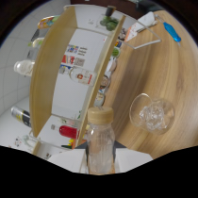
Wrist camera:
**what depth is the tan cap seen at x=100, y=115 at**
About 9 centimetres

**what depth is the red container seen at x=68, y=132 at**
About 24 centimetres

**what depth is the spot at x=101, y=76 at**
About 18 centimetres

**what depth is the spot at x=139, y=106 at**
About 17 centimetres

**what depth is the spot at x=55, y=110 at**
About 178 centimetres

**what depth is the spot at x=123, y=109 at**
About 33 centimetres

